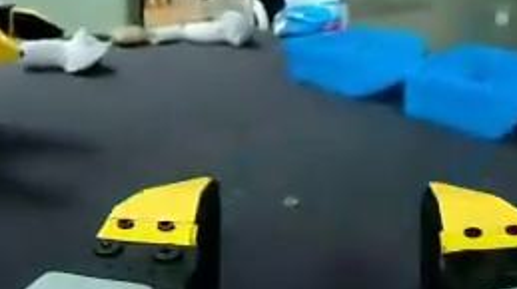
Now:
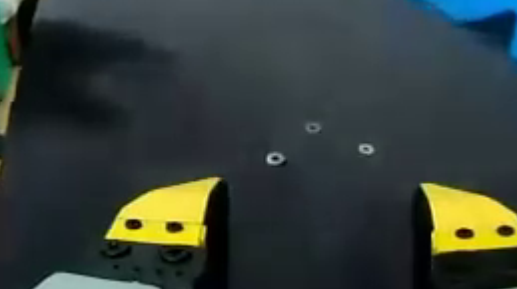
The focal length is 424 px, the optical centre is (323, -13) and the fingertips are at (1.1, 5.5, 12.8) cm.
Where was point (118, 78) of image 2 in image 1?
[50, 168]
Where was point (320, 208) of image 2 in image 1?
[255, 252]
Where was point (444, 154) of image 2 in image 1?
[362, 198]
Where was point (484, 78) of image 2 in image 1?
[385, 137]
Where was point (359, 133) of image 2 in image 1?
[280, 193]
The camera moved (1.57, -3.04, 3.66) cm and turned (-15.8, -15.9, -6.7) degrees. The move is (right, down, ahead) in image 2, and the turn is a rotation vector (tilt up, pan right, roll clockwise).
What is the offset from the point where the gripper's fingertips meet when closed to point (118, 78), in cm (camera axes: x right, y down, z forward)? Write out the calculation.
In image 1: (50, 168)
Lens distortion: too large to triangulate
Depth by eye ≈ 28.5 cm
Right of the camera ≈ -15.3 cm
Down from the camera ≈ 6.8 cm
Offset = (right, down, depth) - fingertips = (-15.3, 6.8, 28.5) - (1.1, 5.5, 12.8) = (-16.4, 1.3, 15.7) cm
Between the fingers? no
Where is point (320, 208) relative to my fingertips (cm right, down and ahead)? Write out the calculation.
In image 1: (255, 252)
Lens distortion: too large to triangulate
Depth by eye ≈ 20.1 cm
Right of the camera ≈ -0.1 cm
Down from the camera ≈ 11.6 cm
Offset = (right, down, depth) - fingertips = (-0.1, 11.6, 20.1) - (1.1, 5.5, 12.8) = (-1.2, 6.1, 7.3) cm
Between the fingers? no
